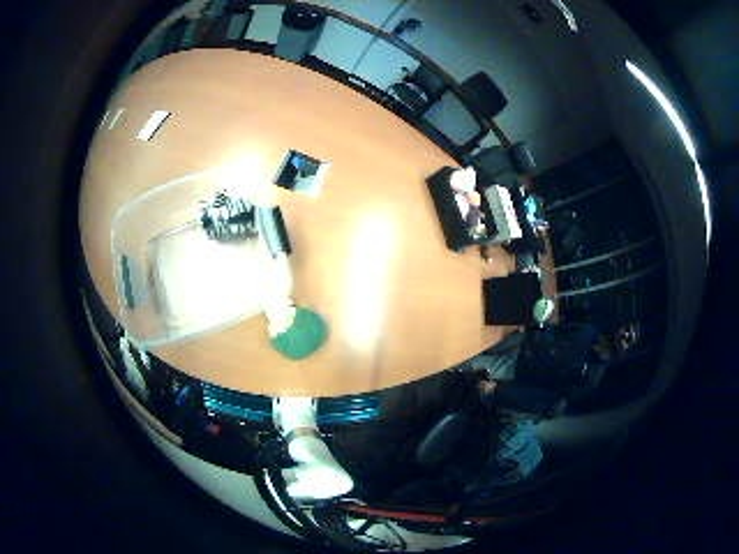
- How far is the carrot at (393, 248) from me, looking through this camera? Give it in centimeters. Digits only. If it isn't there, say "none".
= none
